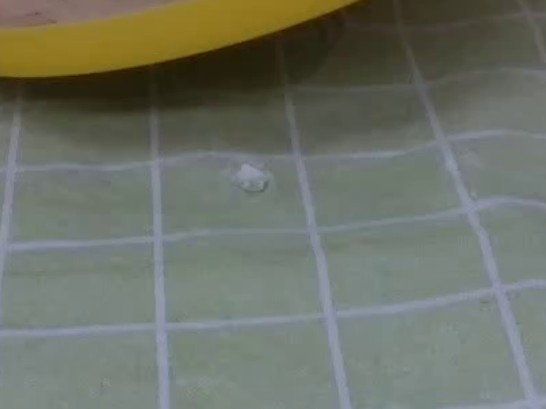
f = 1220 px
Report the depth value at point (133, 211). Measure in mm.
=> 385 millimetres
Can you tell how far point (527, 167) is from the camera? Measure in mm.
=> 404 millimetres
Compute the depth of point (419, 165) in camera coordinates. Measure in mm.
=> 403 millimetres
